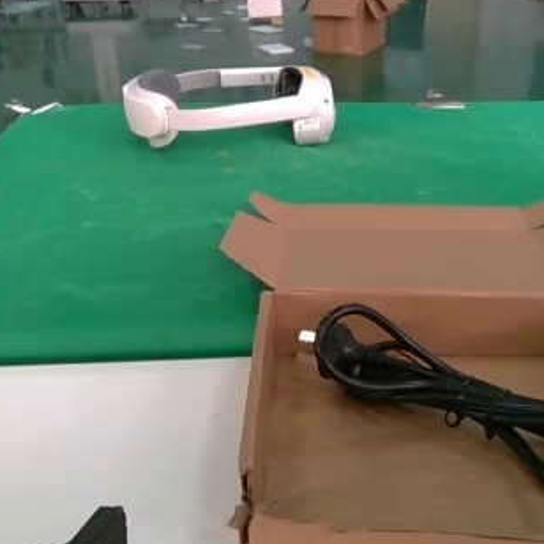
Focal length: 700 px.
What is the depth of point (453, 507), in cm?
35.4
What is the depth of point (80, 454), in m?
0.392
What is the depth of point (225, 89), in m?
1.049
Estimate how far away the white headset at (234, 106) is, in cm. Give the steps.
True size ≈ 26.2 cm
Opposite edges: (126, 109), (334, 104)
Size in the image = √((334 - 126)² + (109 - 104)²) = 208 px
Depth = focal length · true size / size in the image = 700 · 26.2 / 208 = 88.2 cm
